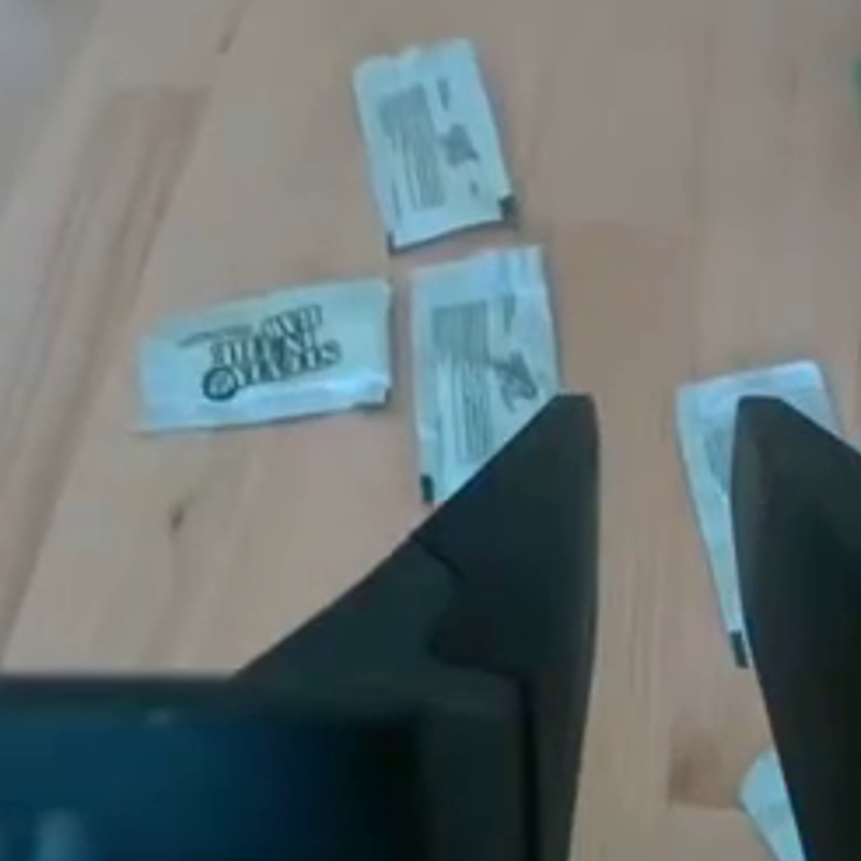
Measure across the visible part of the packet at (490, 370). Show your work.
Physical span ≈ 3.3 cm
Edge pixels: (415, 380), (558, 363)
Span in pixels = √((558 - 415)² + (380 - 363)²) = 144 px
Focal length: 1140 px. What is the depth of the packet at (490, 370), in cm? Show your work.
Distance = focal length × physical span / span in pixels = 1140 × 3.3 / 144 = 26.1 cm
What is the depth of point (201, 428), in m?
0.262
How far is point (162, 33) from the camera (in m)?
0.339
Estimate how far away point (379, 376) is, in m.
0.263
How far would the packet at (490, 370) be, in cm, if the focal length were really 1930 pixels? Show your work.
Distance = focal length × physical span / span in pixels = 1930 × 3.3 / 144 = 44.2 cm
